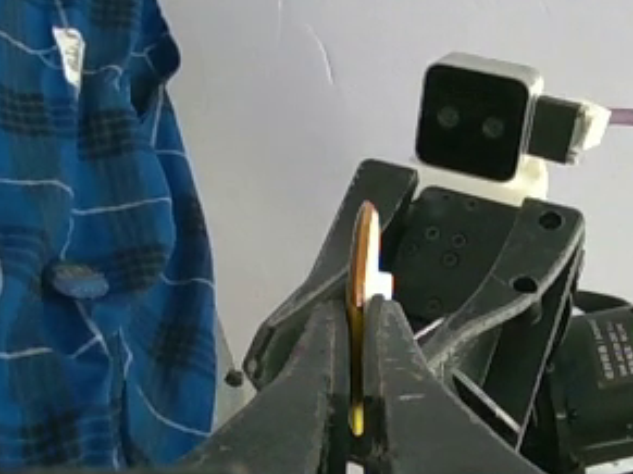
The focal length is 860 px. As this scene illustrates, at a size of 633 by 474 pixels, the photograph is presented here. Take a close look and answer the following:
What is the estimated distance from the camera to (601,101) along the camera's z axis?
754mm

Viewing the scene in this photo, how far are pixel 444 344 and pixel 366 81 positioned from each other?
615mm

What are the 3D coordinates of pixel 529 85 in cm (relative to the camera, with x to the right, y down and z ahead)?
(7.8, -5.5, 30.4)

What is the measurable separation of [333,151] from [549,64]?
0.217 m

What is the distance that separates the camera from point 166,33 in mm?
800

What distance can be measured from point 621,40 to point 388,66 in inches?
8.39

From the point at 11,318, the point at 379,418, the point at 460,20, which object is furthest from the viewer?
the point at 460,20

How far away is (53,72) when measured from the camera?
634mm

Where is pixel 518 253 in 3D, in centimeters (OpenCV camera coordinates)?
(6.5, 0.5, 26.9)

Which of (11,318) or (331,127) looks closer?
(11,318)

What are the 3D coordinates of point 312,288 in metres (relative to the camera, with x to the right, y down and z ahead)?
(-0.001, 0.014, 0.232)

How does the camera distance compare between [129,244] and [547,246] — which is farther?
[129,244]

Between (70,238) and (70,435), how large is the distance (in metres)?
0.154

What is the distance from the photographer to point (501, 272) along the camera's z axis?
0.857 ft

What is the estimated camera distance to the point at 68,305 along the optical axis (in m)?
0.560

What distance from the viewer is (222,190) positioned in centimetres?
85.5

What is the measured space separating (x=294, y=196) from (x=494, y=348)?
57.8cm

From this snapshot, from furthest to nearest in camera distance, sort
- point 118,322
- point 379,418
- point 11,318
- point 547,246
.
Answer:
point 118,322, point 11,318, point 547,246, point 379,418

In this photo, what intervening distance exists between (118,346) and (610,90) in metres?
0.478

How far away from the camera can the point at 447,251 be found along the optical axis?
0.293m

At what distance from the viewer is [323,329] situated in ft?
0.428

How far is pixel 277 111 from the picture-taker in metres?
0.832
